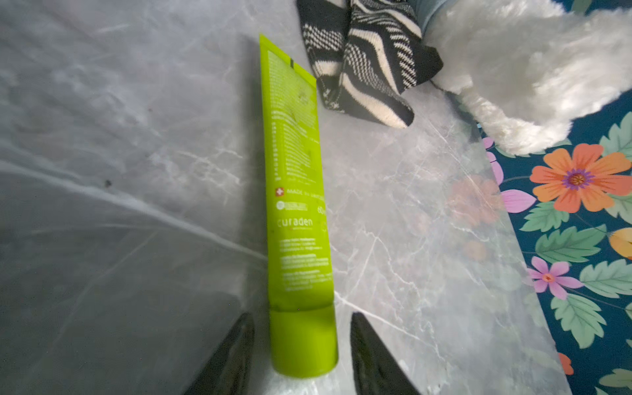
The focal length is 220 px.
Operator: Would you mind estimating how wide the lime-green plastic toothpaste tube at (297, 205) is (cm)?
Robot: About 2.8 cm, judging by the image.
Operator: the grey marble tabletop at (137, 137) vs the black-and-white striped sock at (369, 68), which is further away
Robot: It's the black-and-white striped sock.
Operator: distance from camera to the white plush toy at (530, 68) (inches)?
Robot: Approximately 6.0 in.
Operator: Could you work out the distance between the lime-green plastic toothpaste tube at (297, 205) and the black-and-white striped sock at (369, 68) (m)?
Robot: Just about 0.130 m.
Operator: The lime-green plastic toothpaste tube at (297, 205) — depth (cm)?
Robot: I'd estimate 9.8 cm.
